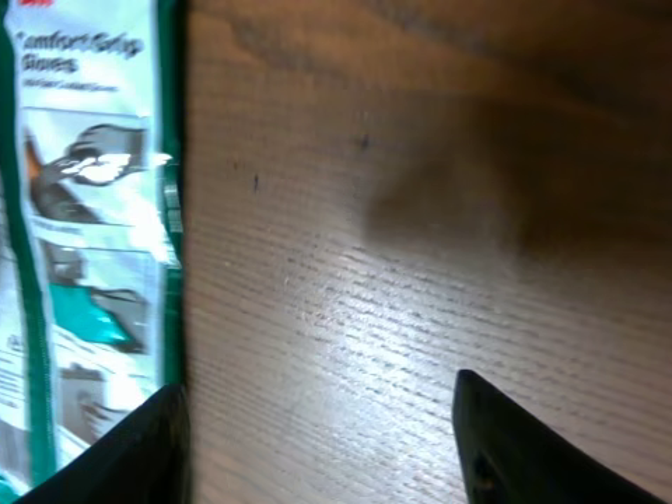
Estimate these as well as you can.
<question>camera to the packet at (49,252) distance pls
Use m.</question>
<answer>0.184 m</answer>
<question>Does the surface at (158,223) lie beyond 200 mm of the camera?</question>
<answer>no</answer>
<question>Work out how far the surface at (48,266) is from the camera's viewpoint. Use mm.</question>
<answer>187 mm</answer>
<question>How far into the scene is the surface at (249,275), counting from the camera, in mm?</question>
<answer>156 mm</answer>
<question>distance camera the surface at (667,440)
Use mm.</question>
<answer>122 mm</answer>
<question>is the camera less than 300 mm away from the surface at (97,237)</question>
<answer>yes</answer>
